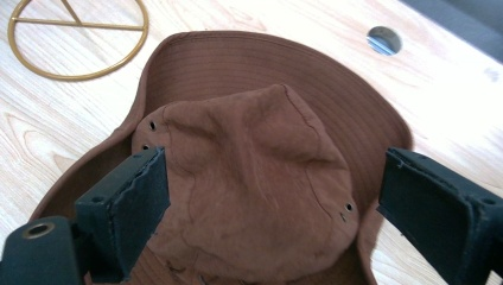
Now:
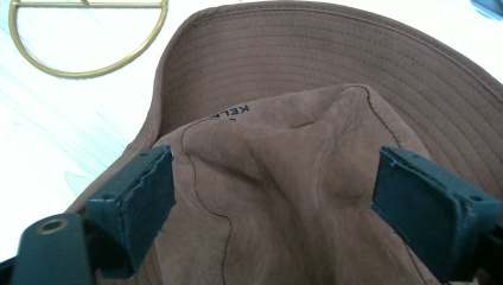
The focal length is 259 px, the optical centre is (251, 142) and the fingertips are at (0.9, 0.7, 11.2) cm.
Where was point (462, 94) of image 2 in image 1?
[357, 99]
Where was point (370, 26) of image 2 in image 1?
[297, 52]
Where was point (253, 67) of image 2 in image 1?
[214, 77]
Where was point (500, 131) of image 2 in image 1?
[380, 123]
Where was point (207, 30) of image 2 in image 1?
[179, 48]
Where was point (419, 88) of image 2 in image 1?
[331, 95]
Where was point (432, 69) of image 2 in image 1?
[338, 82]
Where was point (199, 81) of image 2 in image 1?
[173, 85]
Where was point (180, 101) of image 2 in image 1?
[157, 100]
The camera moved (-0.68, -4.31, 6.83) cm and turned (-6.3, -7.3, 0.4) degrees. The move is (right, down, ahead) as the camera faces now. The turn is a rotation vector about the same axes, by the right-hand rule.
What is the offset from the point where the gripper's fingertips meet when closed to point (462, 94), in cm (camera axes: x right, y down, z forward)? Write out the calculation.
Match in image 1: (357, 99)
Lens distortion: small
With the camera's turn undone = (357, 99) rotated by (6.3, 7.3, -0.4) degrees = (401, 64)
Shift in x = 401 - 462 = -61 px
Pixels from centre = 401 - 251 = 150 px
Depth = (focal length * move right - pixels from centre * move ahead) / shift = (259 * (-0.68) - 150 * 6.83) / (-61) = (-176.12 - 1024.5) / (-61) = -1200.62 / (-61) = 19.7 cm
Right of the camera: about 16.2 cm
Down from the camera: about -3.7 cm
Offset = (right, down, depth) - fingertips = (16.2, -3.7, 19.7) - (0.9, 0.7, 11.2) = (15.3, -4.4, 8.5) cm
Between the fingers? no
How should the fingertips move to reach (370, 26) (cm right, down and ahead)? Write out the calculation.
Match in image 1: (297, 52)
Lens distortion: small
With the camera's turn undone = (297, 52) rotated by (6.3, 7.3, -0.4) degrees = (334, 15)
Shift in x = 334 - 370 = -36 px
Pixels from centre = 334 - 251 = 83 px
Depth = (focal length * move right - pixels from centre * move ahead) / shift = (259 * (-0.68) - 83 * 6.83) / (-36) = (-176.12 - 566.89) / (-36) = -743.01 / (-36) = 20.6 cm
Right of the camera: about 9.6 cm
Down from the camera: about -9.3 cm
Offset = (right, down, depth) - fingertips = (9.6, -9.3, 20.6) - (0.9, 0.7, 11.2) = (8.7, -10.0, 9.4) cm
Between the fingers? no
